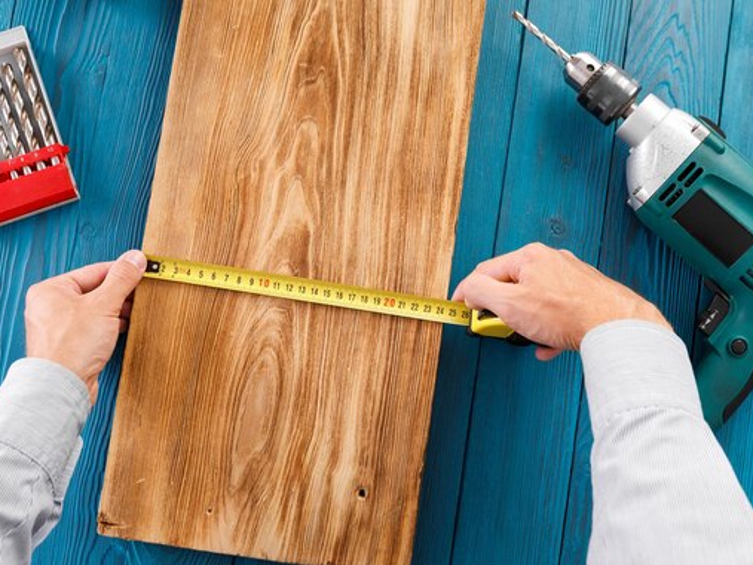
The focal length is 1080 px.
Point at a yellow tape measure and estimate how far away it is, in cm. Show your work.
Pixel: (328, 295)
Opposite edges: (147, 265), (522, 339)
Size in the image = sqrt((522 - 147)**2 + (339 - 265)**2) = 382 px
Physical size ~ 28.3 cm
Depth = focal length * physical size / size in the image = 1080 * 28.3 / 382 = 80.0 cm
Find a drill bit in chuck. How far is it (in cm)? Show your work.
Pixel: (593, 79)
Opposite edges: (511, 14), (630, 112)
Size in the image = sqrt((630 - 511)**2 + (112 - 14)**2) = 154 px
Physical size ~ 12.3 cm
Depth = focal length * physical size / size in the image = 1080 * 12.3 / 154 = 86.3 cm
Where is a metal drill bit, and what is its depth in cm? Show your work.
Pixel: (36, 100)
Opposite edges: (17, 48), (58, 162)
Size in the image = sqrt((58 - 17)**2 + (162 - 48)**2) = 121 px
Physical size ~ 10.1 cm
Depth = focal length * physical size / size in the image = 1080 * 10.1 / 121 = 90.1 cm
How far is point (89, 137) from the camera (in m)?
0.91
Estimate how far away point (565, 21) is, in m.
0.92
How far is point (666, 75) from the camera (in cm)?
92.4
